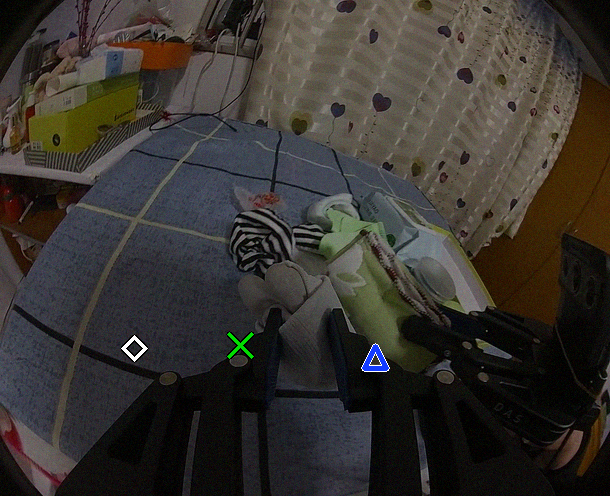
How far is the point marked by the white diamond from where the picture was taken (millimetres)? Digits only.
141
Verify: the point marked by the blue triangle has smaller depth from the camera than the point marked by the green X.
Yes.
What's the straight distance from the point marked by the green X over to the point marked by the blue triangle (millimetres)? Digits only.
137
